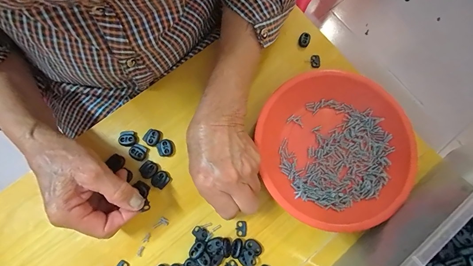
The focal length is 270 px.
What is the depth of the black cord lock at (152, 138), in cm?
35.1
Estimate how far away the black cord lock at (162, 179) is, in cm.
33.8
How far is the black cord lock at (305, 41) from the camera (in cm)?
39.3
